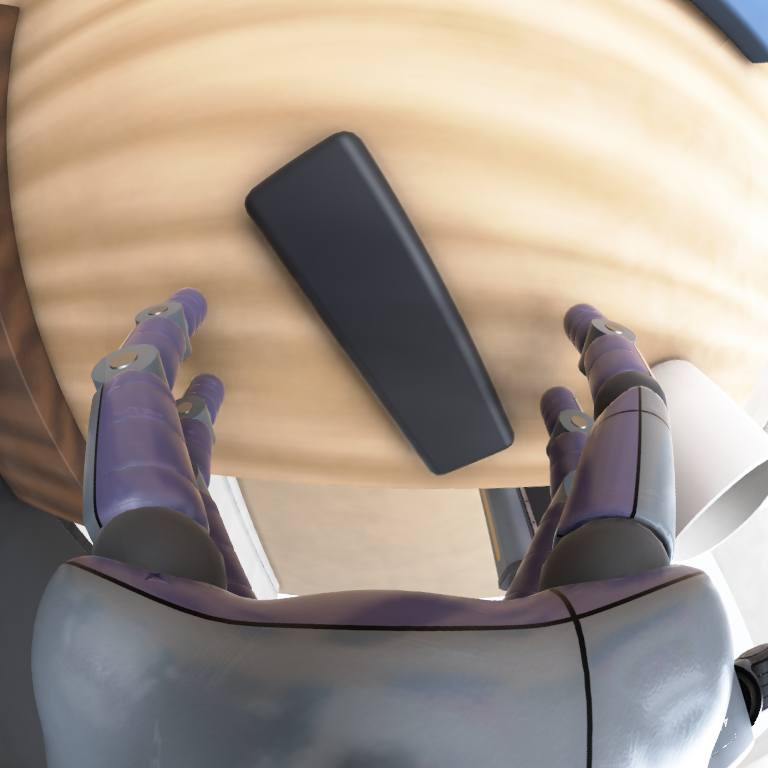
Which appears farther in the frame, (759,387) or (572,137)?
(759,387)

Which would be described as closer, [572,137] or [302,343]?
[572,137]

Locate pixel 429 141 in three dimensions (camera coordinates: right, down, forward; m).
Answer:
(0.019, -0.099, 0.121)

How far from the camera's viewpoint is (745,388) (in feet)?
0.606

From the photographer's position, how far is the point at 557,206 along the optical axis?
0.133 meters

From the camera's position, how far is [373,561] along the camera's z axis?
245.6cm

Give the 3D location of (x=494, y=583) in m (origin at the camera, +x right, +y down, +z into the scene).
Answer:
(0.993, 1.793, 2.737)

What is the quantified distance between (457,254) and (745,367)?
0.256 m

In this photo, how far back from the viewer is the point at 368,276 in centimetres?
13.6

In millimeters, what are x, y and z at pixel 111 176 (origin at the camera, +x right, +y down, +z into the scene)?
(-137, -104, 119)

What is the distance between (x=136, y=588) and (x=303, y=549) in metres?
2.704

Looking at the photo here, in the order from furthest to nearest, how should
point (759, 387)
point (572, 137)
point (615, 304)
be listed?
1. point (759, 387)
2. point (615, 304)
3. point (572, 137)

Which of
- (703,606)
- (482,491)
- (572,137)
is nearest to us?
(703,606)

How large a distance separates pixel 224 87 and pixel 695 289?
266 millimetres

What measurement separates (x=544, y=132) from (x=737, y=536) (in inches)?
202.64

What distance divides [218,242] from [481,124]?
0.418 ft

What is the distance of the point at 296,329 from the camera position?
168mm

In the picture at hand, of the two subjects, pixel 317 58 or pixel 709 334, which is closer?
pixel 317 58

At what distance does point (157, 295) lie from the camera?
156 mm

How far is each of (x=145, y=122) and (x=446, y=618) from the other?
0.666 feet

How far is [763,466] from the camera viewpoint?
11.8 centimetres

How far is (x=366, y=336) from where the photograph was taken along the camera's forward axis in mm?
151

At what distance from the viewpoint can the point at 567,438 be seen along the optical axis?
0.129m
